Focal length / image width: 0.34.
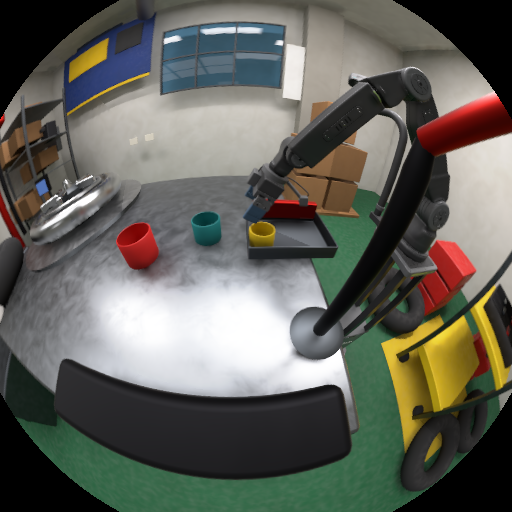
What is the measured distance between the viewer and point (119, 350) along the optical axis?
0.255 m

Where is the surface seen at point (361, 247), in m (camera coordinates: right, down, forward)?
(1.261, -0.102, 1.827)

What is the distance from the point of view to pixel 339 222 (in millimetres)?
2186

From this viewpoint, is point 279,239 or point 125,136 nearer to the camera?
point 279,239

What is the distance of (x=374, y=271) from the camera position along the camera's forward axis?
0.163 m

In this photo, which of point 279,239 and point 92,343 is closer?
point 92,343

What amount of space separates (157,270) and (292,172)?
2.116 m

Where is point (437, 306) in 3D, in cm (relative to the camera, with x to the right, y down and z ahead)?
(182.4, 50.8, 101.7)

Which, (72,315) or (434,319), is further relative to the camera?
(434,319)

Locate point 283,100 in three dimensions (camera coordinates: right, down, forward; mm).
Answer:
(480, -2717, 2173)

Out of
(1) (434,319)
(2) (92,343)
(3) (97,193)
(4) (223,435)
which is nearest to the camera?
(4) (223,435)

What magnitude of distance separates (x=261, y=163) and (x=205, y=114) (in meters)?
1.440

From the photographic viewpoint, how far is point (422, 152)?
75mm

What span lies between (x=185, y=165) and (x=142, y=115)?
1440mm

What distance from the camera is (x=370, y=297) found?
120.5 cm

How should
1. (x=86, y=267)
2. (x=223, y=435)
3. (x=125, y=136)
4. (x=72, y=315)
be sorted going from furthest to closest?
(x=125, y=136) > (x=86, y=267) > (x=72, y=315) > (x=223, y=435)

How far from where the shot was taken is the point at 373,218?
0.563m

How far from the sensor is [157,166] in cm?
281.0

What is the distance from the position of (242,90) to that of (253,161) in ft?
4.668

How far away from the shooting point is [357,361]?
0.925m

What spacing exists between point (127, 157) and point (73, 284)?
366.3 centimetres

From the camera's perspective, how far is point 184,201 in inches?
27.90

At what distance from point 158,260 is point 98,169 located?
14.288 ft
